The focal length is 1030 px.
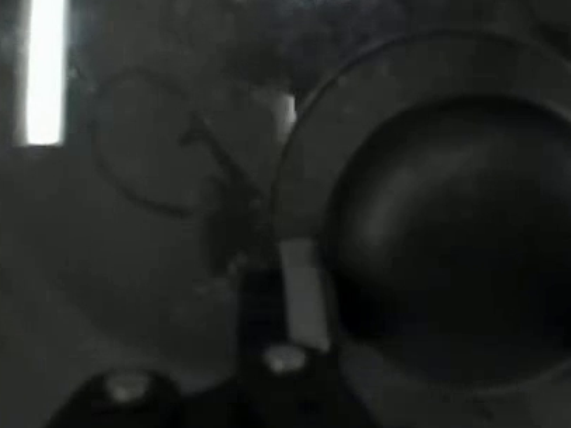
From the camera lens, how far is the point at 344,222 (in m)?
0.16

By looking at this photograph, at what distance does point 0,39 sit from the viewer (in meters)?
0.21

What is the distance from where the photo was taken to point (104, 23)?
0.21m

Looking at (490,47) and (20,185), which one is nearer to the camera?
(490,47)

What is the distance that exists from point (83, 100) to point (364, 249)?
8.2cm

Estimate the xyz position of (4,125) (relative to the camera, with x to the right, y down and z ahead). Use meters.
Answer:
(-0.059, -0.019, 0.216)

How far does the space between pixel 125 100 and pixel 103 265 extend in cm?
3.6

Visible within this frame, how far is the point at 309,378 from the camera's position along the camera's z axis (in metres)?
0.12

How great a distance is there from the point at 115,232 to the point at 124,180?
1.1cm

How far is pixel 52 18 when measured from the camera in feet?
0.70

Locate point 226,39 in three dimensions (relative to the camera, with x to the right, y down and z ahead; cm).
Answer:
(-1.2, -3.6, 21.2)

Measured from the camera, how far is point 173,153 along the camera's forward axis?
21.6 centimetres

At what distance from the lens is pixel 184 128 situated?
215mm

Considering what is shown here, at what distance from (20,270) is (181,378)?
4.2cm

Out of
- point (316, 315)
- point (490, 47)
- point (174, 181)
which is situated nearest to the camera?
point (316, 315)

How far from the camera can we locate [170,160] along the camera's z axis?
21.6cm

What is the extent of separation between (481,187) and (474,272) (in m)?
0.01

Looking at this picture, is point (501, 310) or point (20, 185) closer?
point (501, 310)

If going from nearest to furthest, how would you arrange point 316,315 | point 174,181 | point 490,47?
point 316,315 < point 490,47 < point 174,181

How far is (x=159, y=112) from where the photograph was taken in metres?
0.21

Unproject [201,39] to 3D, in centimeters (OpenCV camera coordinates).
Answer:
(-1.8, -3.6, 21.2)
